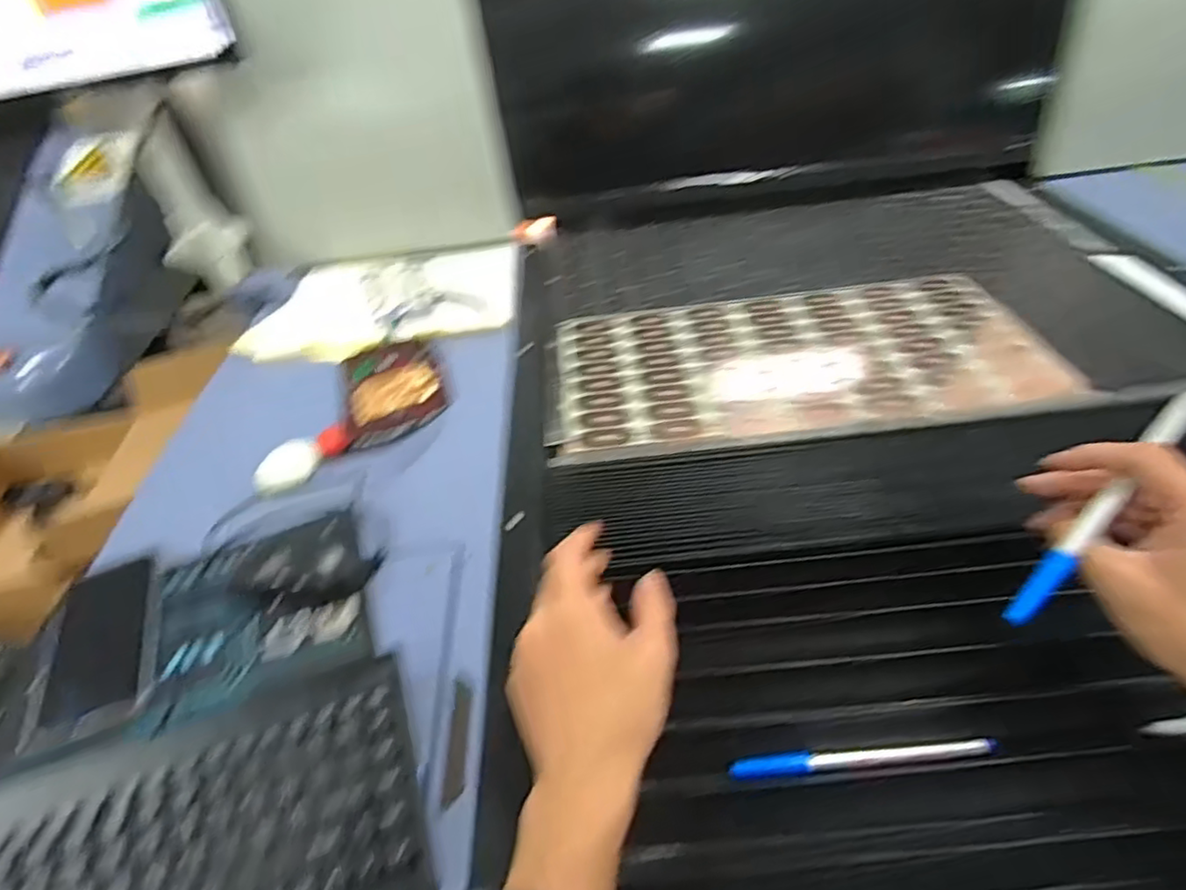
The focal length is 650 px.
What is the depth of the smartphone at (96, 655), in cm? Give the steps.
Opposite edges: (154, 555), (16, 754)
Physical span across the line of sight ≈ 18.1 cm
Apparent span = √((154 - 16)² + (754 - 555)²) = 242 px
Distance from the camera = focal length · physical span / apparent span = 650 · 18.1 / 242 = 48.6 cm
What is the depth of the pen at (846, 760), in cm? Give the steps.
Opposite edges: (727, 771), (995, 747)
Physical span across the line of sight ≈ 16.4 cm
Apparent span = √((995 - 727)² + (771 - 747)²) = 269 px
Distance from the camera = focal length · physical span / apparent span = 650 · 16.4 / 269 = 39.6 cm
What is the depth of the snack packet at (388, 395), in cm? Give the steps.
Opposite edges: (342, 418), (449, 392)
Physical span across the line of sight ≈ 12.5 cm
Apparent span = √((449 - 342)² + (418 - 392)²) = 110 px
Distance from the camera = focal length · physical span / apparent span = 650 · 12.5 / 110 = 73.9 cm
